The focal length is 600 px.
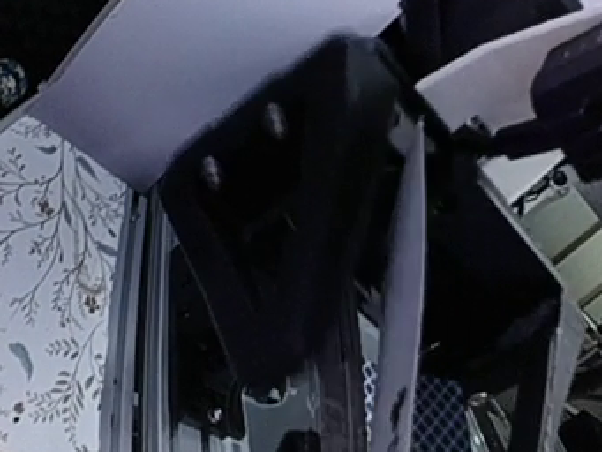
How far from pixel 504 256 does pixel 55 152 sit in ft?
1.52

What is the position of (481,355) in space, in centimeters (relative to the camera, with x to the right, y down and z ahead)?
(5.2, 3.9, 16.9)

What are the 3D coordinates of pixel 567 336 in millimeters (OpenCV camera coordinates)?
(76, 33, 160)

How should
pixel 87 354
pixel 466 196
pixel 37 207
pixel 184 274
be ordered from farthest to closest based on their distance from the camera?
pixel 184 274, pixel 37 207, pixel 87 354, pixel 466 196

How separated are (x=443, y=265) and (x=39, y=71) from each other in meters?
0.46

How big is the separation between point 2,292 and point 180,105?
0.989 feet

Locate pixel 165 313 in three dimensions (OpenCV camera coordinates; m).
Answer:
(-0.116, 0.076, 0.505)

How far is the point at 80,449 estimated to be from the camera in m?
0.35

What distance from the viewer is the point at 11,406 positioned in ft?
1.09

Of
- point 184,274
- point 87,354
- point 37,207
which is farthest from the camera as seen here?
point 184,274

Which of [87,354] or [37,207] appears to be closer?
[87,354]

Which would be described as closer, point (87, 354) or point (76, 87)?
point (87, 354)

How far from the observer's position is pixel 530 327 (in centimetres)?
16.4

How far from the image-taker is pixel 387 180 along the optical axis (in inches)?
5.18

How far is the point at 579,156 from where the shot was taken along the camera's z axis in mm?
153

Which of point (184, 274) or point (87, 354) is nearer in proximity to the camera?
point (87, 354)

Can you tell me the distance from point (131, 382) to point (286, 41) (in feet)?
1.18

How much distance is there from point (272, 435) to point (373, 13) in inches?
16.43

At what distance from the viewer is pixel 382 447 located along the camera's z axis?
0.09 m

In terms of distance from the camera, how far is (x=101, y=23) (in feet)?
1.79

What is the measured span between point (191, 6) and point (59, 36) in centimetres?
13.5

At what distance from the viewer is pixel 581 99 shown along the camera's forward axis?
5.56 inches

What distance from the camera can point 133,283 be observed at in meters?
0.50
